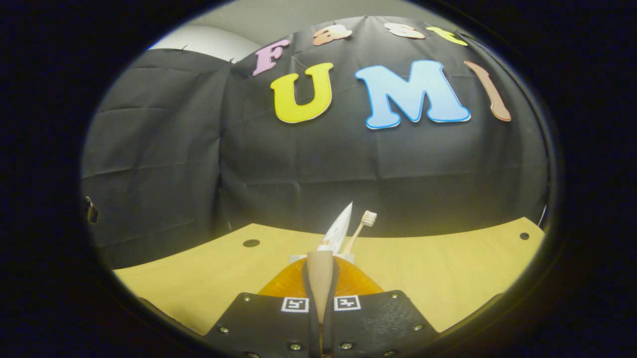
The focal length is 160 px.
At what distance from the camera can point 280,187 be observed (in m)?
0.656

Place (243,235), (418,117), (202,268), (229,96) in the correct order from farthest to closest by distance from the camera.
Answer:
(229,96) → (243,235) → (418,117) → (202,268)

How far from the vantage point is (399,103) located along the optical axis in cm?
41.1

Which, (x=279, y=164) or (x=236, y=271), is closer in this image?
(x=236, y=271)

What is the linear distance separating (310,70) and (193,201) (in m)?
0.998

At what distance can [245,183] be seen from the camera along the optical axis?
0.763 m

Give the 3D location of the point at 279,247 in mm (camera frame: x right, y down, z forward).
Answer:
(-110, 202, 403)

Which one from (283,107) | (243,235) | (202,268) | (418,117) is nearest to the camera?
(202,268)

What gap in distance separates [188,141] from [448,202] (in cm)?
125.9

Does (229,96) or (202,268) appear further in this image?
(229,96)

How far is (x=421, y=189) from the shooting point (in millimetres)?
415

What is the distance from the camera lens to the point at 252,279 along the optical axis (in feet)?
0.829

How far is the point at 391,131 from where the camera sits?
44.2cm

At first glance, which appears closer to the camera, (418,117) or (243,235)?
(418,117)

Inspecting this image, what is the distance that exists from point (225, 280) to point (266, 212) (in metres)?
0.486

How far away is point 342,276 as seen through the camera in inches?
3.81

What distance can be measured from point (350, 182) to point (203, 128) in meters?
0.940

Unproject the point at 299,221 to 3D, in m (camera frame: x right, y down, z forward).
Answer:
(-0.079, 0.175, 0.626)

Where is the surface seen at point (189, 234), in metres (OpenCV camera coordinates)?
(-0.775, 0.347, 0.669)

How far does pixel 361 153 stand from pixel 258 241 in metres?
0.452

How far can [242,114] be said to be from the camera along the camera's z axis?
29.22 inches

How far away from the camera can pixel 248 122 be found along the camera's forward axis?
0.719 meters

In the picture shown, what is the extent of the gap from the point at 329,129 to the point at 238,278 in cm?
57.2
